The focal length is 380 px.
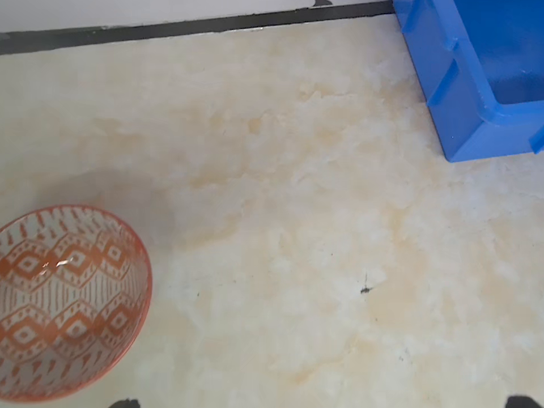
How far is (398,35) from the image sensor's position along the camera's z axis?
43.8 centimetres

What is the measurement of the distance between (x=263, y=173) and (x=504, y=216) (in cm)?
24.2

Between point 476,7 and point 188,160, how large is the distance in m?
0.398

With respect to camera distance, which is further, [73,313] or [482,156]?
[482,156]

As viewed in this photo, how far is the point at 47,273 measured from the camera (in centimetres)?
30.5

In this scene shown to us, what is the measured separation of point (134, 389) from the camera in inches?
11.55

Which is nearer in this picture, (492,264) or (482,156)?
(492,264)

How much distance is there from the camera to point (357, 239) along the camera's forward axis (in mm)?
341

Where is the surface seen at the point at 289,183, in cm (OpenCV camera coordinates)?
(2.0, -1.9, 36.0)

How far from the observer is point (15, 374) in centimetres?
26.2

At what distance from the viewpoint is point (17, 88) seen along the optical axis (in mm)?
388

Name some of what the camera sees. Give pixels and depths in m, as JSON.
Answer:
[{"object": "orange-patterned bowl", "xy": [49, 303], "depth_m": 0.302}]

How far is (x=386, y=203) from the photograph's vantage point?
0.356m

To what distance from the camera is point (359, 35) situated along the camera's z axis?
43.5cm

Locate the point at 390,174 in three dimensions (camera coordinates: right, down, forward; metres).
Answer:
(0.121, -0.028, 0.368)

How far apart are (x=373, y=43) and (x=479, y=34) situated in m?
0.137

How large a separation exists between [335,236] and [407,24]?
0.809ft

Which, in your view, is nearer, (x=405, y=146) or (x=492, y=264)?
(x=492, y=264)
